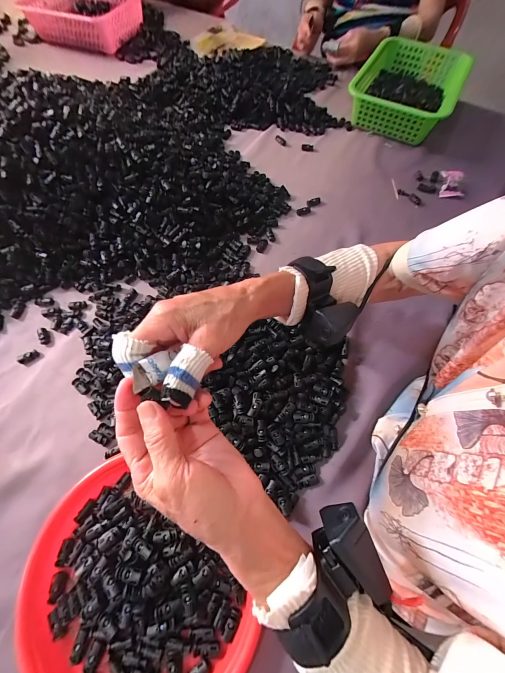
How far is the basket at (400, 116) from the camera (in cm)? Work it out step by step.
Edges: (356, 72), (454, 108)
True size ≈ 25.5 cm
Size in the image = √((454 − 356)² + (108 − 72)²) = 104 px
Focal length ≈ 280 px
Distance = focal length × true size / size in the image = 280 × 25.5 / 104 = 68.7 cm
